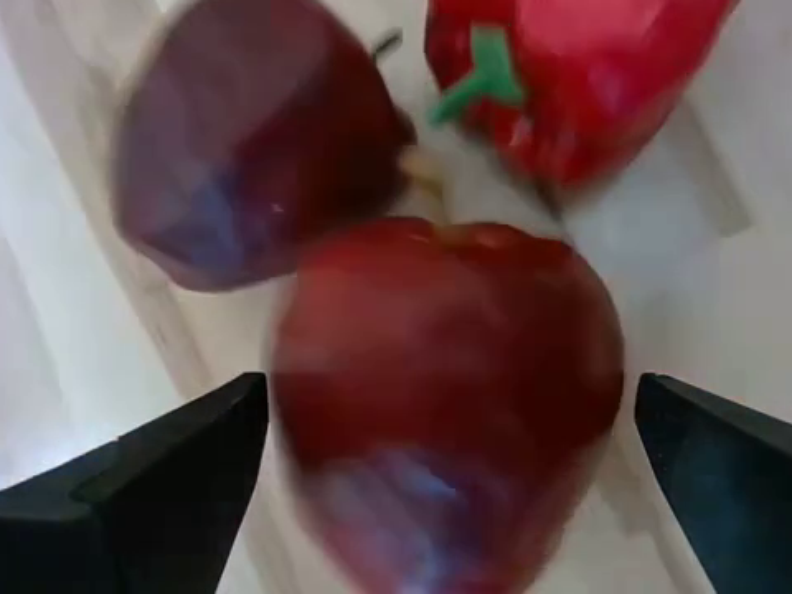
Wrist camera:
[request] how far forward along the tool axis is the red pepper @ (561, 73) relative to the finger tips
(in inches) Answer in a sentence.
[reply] The along-axis distance from the fingertips to the red pepper @ (561, 73) works out to 0.5in.
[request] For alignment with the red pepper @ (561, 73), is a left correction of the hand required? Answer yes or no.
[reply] No
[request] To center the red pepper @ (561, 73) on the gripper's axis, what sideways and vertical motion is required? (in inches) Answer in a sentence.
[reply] The in-plane displacement from the gripper axis to the red pepper @ (561, 73) amounts to 0.8in right and 2.4in up.
